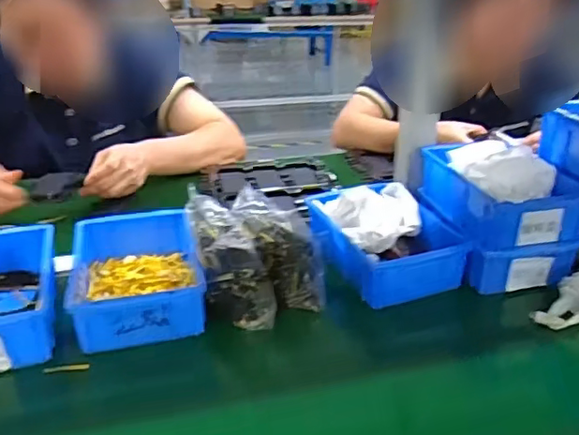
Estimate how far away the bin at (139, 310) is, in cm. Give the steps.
Edge pixels: (135, 213), (135, 346)
Actual span ≈ 15.6 cm
Span in pixels = 346 - 213 = 133 px
Focal length ≈ 580 px
Depth = focal length × actual span / span in pixels = 580 × 15.6 / 133 = 68.0 cm
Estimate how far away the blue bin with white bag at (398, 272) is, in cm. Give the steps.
Edge pixels: (309, 216), (471, 248)
Actual span ≈ 21.5 cm
Span in pixels = √((471 - 309)² + (248 - 216)²) = 165 px
Depth = focal length × actual span / span in pixels = 580 × 21.5 / 165 = 75.6 cm
